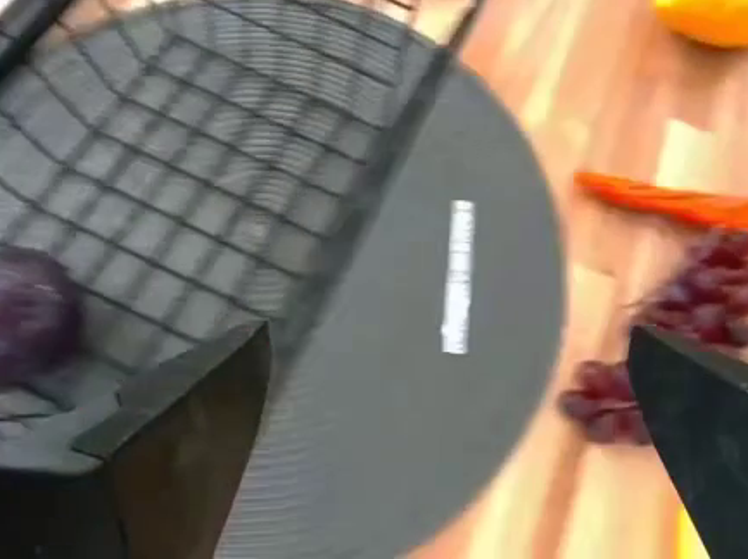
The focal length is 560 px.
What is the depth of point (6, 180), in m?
0.318
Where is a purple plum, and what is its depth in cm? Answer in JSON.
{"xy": [11, 313], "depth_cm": 24.9}
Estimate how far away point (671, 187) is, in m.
0.389
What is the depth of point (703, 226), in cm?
36.6
